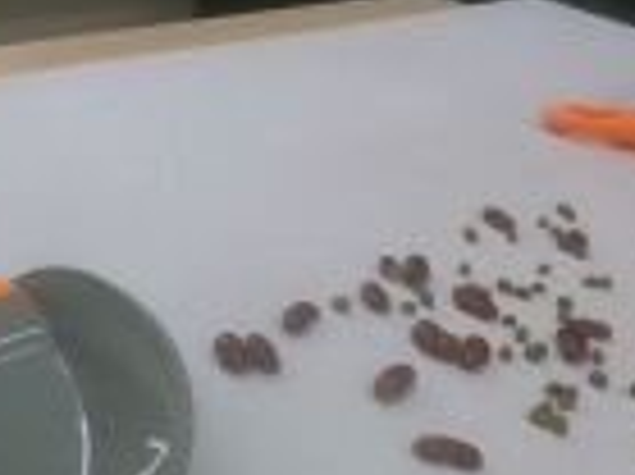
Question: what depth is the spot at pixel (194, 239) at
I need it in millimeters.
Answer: about 343 mm

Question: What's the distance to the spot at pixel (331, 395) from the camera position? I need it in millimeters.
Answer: about 271 mm

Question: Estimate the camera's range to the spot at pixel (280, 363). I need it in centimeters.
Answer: about 28.2 cm

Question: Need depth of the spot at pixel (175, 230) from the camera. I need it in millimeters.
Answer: about 349 mm

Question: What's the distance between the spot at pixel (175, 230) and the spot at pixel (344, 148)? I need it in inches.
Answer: about 4.5 in

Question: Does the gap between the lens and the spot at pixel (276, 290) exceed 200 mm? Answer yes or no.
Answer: yes

